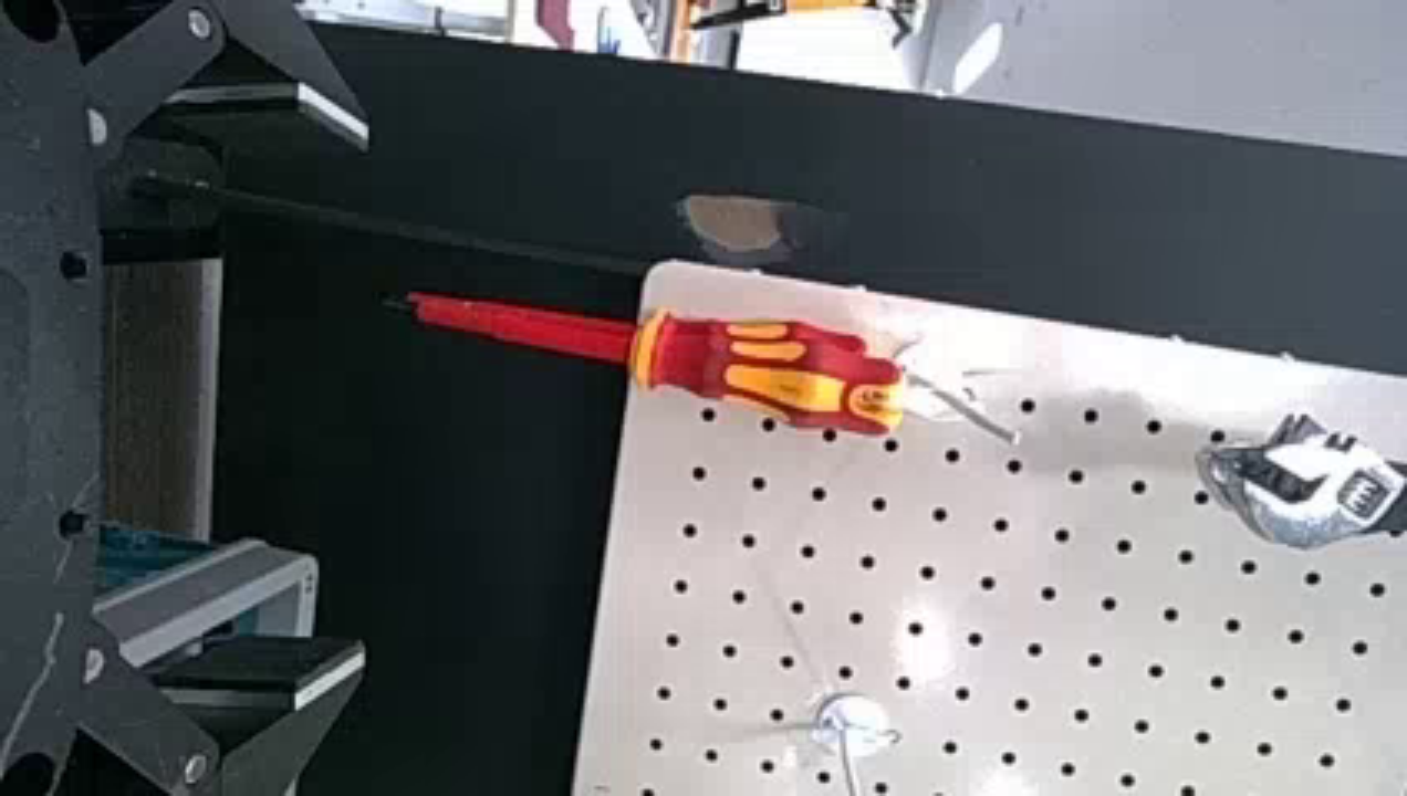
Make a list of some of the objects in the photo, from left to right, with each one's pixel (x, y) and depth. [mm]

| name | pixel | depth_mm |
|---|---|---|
| red yellow screwdriver | [801, 373] | 252 |
| white pegboard hook | [854, 728] | 354 |
| white pegboard hook | [930, 393] | 333 |
| white pegboard | [1070, 608] | 342 |

